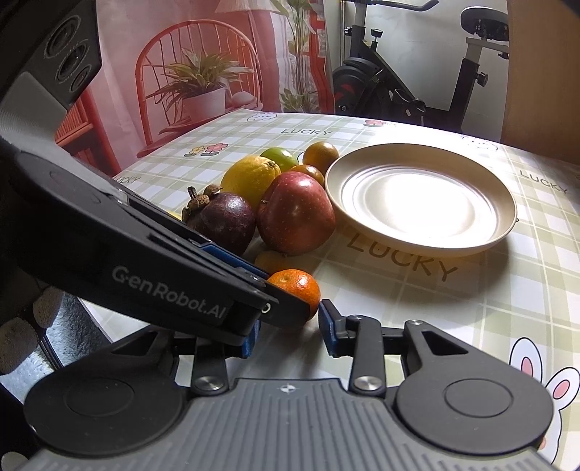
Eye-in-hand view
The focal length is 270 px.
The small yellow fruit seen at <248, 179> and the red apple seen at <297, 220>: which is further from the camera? small yellow fruit
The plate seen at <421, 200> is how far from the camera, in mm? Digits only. 247
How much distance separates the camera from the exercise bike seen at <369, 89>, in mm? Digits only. 1056
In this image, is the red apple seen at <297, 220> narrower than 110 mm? yes
